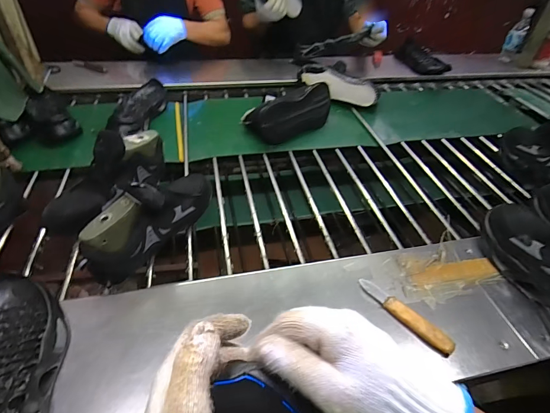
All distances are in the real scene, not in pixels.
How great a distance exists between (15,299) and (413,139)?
40.08 inches

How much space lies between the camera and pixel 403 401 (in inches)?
8.93

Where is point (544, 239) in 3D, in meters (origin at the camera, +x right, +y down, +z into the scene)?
(0.448, 0.054, 0.553)

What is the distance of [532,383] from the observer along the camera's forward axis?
0.774 m

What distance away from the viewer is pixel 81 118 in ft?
3.220

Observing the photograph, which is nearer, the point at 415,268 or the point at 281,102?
the point at 415,268

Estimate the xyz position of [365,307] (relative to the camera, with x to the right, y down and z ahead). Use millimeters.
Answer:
(149, 168, 553)

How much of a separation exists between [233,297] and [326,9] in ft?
4.854

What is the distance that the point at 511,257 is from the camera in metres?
0.592

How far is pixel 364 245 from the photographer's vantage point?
2.248 feet

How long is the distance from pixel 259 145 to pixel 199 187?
0.995ft

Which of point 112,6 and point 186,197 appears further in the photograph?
point 112,6

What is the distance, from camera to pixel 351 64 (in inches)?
56.20

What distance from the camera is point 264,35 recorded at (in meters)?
1.593

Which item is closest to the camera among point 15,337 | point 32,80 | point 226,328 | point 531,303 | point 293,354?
point 293,354

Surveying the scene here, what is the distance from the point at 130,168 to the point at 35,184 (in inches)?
10.83

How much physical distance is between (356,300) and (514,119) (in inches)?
39.11

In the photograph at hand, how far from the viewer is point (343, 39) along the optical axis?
1276 millimetres

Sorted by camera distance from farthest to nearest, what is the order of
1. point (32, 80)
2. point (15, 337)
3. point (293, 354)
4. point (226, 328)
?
point (32, 80)
point (15, 337)
point (226, 328)
point (293, 354)

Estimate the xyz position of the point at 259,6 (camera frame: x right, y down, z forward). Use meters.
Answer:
(-0.062, -0.791, 1.320)

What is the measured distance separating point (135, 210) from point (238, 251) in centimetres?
53.9

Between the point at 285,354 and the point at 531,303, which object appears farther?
the point at 531,303

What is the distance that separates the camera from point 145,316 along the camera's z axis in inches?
20.43
